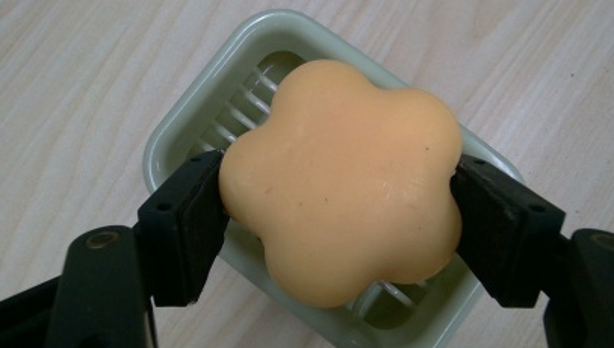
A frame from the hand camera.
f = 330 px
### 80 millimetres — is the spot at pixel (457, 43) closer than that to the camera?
no

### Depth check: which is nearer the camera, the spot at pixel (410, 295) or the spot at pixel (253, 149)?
the spot at pixel (253, 149)

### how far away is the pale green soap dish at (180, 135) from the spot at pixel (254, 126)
approximately 28 millimetres

